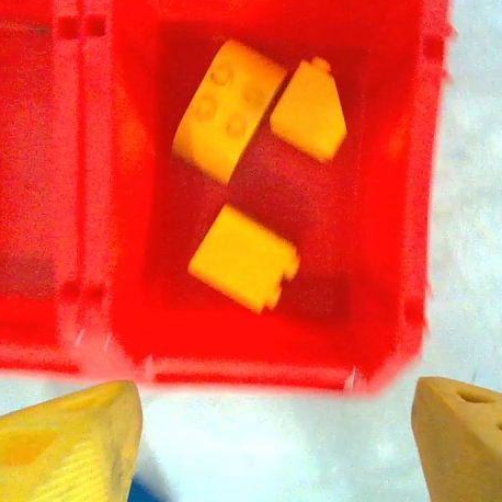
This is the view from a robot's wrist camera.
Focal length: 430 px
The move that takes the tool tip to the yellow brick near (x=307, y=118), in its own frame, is 1.5 cm to the right, 3.7 cm up and 12.3 cm forward.
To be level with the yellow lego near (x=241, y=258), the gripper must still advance 10.1 cm.
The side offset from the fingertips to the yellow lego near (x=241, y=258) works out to 1.4 cm to the left.
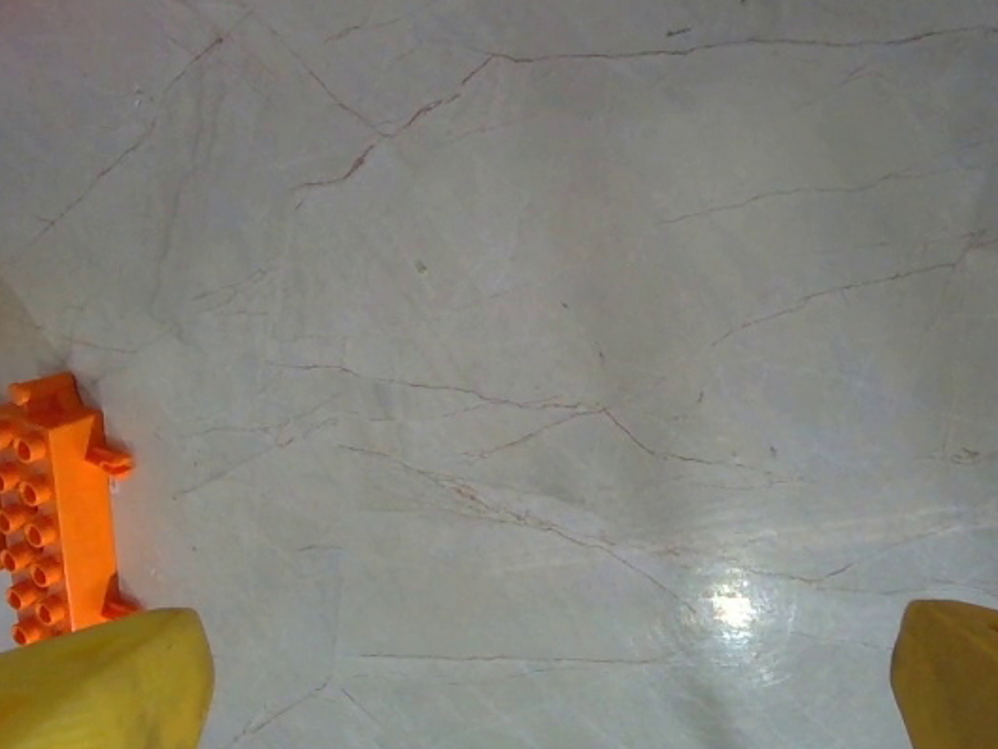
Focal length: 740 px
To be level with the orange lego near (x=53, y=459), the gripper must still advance 13.7 cm.
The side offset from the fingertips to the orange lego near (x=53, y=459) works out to 16.3 cm to the left.
